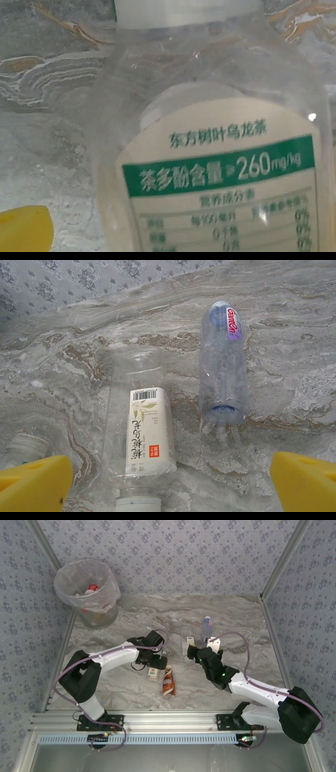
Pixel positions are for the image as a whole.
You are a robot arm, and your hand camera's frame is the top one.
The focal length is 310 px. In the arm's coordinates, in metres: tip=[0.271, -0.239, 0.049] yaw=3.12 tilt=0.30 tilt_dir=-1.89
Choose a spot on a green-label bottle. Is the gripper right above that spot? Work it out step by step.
Green-label bottle: at (214, 116)
Spot straight below the gripper: (191, 223)
Offset right in the picture ≈ 0.002 m
Offset up in the picture ≈ 0.038 m
Picture right, in the arm's axes = (cos(yaw), sin(yaw)) = (cos(3.12), sin(3.12)) = (-1.000, 0.022)
Picture up, in the arm's axes = (-sin(yaw), cos(yaw)) = (-0.022, -1.000)
Move = offset right × picture right + offset up × picture up = 0.002 × (-1.000, 0.022) + 0.038 × (-0.022, -1.000) = (-0.003, -0.038) m
Goal = tip + move = (0.271, -0.239) + (-0.003, -0.038) = (0.268, -0.277) m
Distance to move = √((-0.003)² + (-0.038)²) = 0.038 m
Lined up (within 0.02 m)? 0.038 ≥ 0.02, so no
